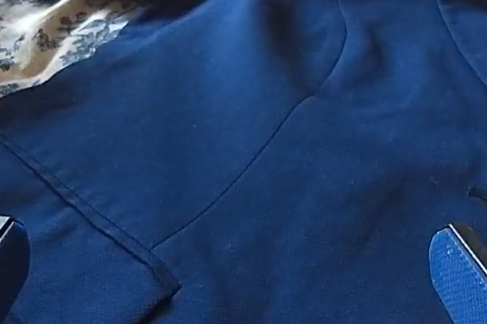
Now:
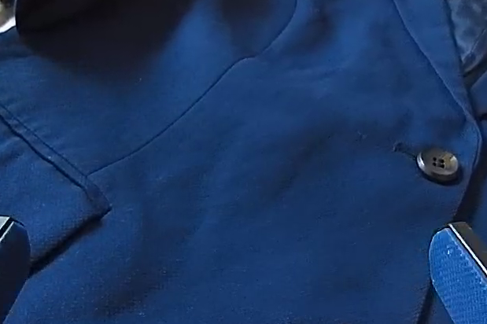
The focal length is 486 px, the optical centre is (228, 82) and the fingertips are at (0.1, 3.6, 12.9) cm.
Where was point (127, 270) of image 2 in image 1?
out of view
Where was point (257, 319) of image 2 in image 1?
out of view
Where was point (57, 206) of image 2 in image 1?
[121, 288]
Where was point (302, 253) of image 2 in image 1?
[386, 321]
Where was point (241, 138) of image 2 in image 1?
[310, 192]
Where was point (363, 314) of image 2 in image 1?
out of view
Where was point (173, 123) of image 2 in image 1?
[237, 179]
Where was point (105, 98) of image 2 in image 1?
[160, 153]
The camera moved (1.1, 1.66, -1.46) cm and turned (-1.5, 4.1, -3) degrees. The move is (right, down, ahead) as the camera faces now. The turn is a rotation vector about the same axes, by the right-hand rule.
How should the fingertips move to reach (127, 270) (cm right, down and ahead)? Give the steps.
Same point in image 1: out of view, so can't triangulate
Depth by eye ≈ 13.6 cm
Right of the camera ≈ -3.1 cm
Down from the camera ≈ 5.7 cm
Offset = (right, down, depth) - fingertips = (-3.1, 5.7, 13.6) - (0.1, 3.6, 12.9) = (-3.2, 2.1, 0.7) cm
Would closing now pinch that exact spot? no
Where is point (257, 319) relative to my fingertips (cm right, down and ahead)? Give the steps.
Same point in image 1: out of view, so can't triangulate
Depth by eye ≈ 12.4 cm
Right of the camera ≈ 0.8 cm
Down from the camera ≈ 6.6 cm
Offset = (right, down, depth) - fingertips = (0.8, 6.6, 12.4) - (0.1, 3.6, 12.9) = (0.7, 3.0, -0.5) cm
Would closing now pinch that exact spot? no
